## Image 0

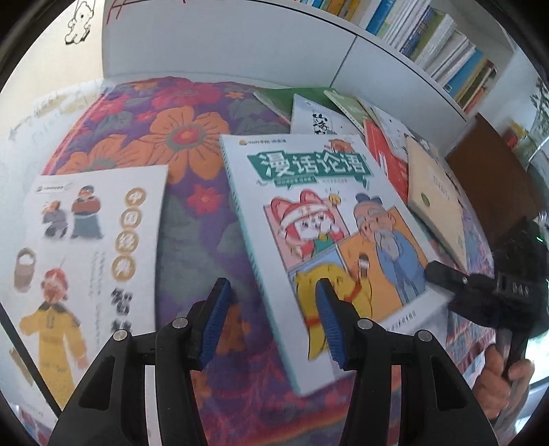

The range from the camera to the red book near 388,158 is 255 mm.
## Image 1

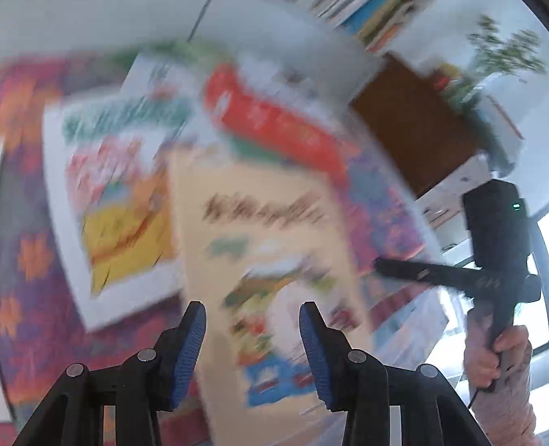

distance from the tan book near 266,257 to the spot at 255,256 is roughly 11 mm
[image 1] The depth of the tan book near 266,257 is 204 mm.
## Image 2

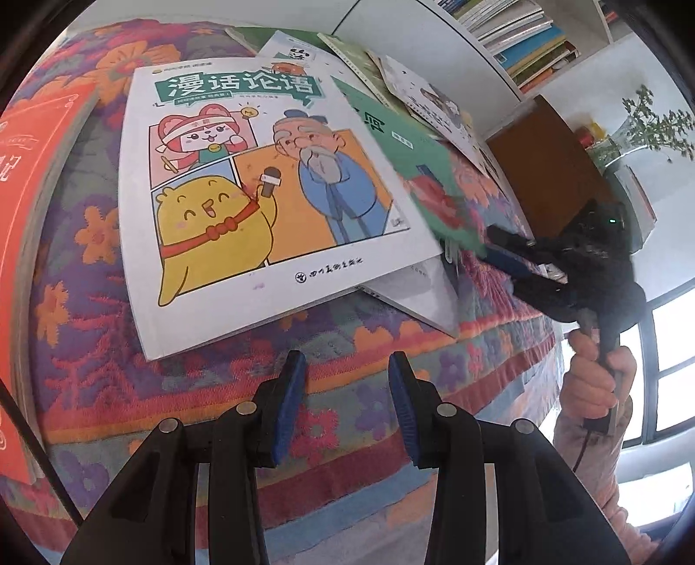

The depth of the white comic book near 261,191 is 122 mm.
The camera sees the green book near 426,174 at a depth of 227 mm.
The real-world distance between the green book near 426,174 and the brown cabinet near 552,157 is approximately 521 mm.
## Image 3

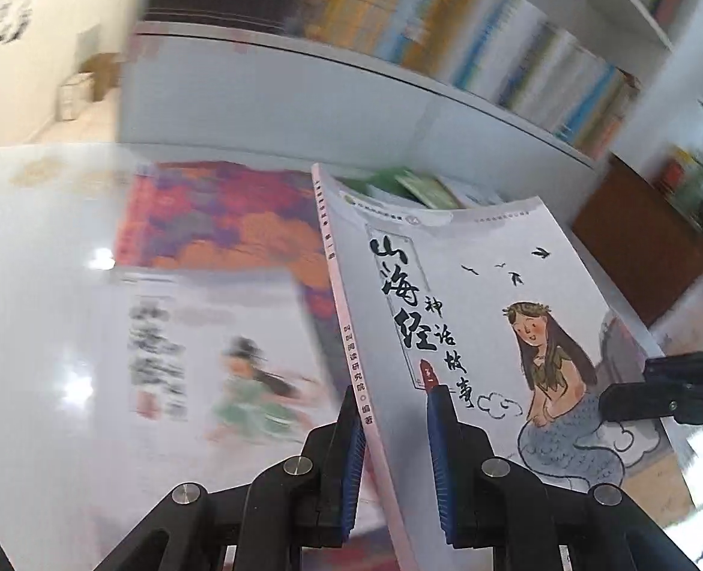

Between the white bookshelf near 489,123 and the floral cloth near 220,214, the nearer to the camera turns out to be the floral cloth.
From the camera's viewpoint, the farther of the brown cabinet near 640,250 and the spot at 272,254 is the brown cabinet near 640,250.
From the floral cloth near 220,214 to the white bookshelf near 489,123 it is 501 mm.
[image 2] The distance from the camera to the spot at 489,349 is 210 mm.
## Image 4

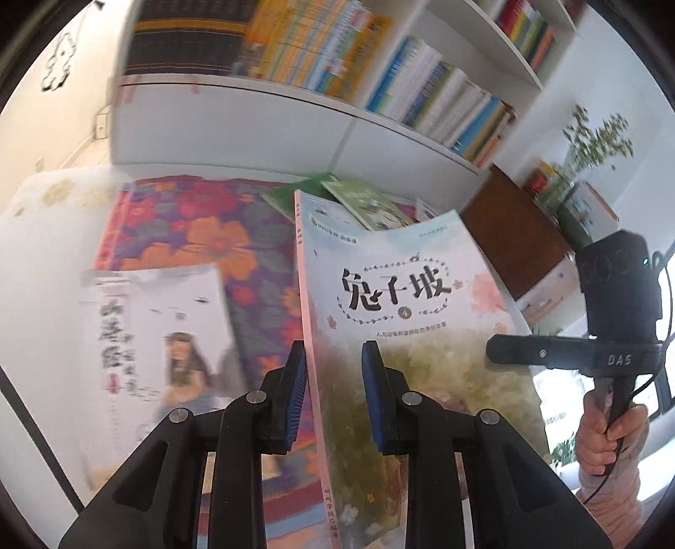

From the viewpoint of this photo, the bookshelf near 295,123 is 442 mm away.
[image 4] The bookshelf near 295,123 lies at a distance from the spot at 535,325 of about 2038 mm.
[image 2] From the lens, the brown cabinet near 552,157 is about 439 mm away.
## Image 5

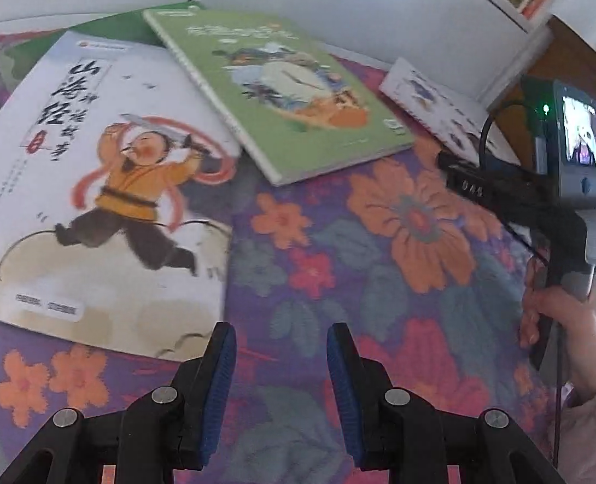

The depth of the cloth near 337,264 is 190 mm.
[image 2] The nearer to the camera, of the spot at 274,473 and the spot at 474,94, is the spot at 274,473.
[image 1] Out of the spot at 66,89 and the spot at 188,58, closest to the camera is the spot at 66,89.
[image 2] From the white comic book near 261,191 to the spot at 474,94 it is 627 mm.
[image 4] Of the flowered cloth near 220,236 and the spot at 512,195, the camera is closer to the flowered cloth near 220,236.
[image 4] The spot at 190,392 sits 182 mm from the camera.
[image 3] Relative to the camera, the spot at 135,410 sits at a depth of 193 mm.
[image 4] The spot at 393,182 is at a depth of 648 mm.
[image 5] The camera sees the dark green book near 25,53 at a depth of 174 mm.
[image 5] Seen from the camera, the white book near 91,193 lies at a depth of 146 mm.
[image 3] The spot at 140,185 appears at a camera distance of 387 mm.
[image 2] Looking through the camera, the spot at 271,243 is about 117 mm away.
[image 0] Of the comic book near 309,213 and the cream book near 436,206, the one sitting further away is the cream book.
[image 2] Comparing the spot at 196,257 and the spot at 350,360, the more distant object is the spot at 350,360.
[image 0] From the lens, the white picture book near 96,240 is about 112 mm away.
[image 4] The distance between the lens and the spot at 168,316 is 213 mm.
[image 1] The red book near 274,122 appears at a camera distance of 327 mm.
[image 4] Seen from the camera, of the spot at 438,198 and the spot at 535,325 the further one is the spot at 535,325.
